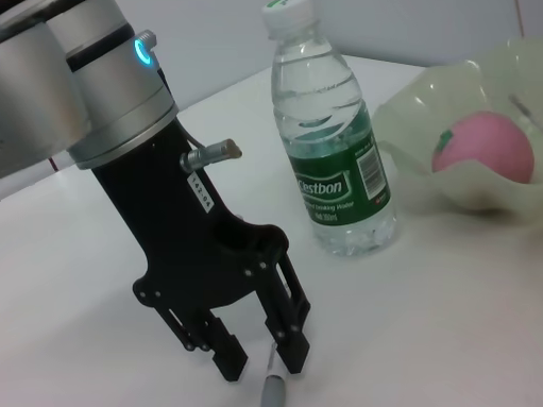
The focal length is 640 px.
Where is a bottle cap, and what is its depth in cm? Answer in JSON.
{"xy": [287, 14], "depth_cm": 38.4}
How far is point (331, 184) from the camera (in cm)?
41.6
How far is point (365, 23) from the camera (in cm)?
80.8
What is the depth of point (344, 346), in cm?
37.2
